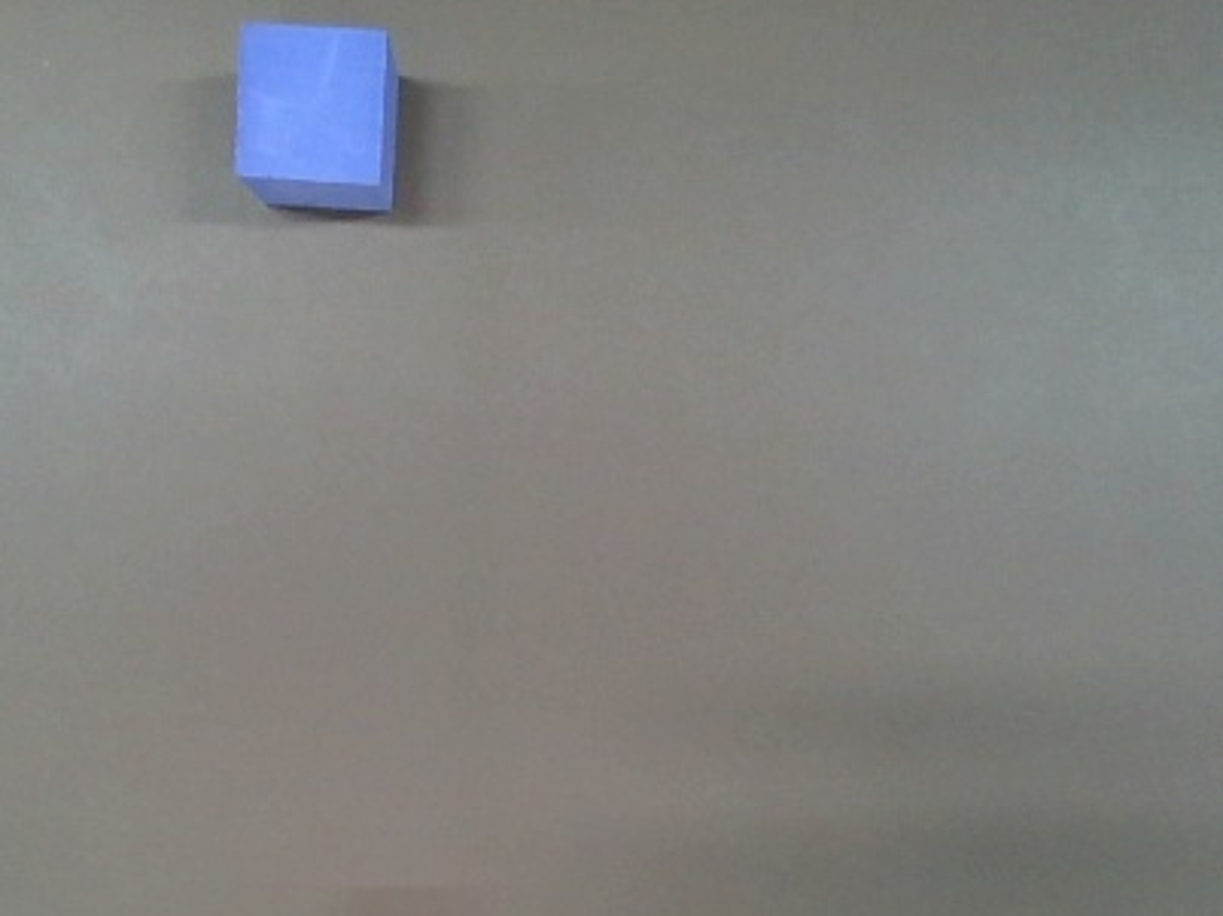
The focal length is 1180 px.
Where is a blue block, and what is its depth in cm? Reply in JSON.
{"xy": [311, 86], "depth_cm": 47.5}
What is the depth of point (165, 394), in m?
0.551
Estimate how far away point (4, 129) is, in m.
0.533
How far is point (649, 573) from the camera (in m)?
0.558
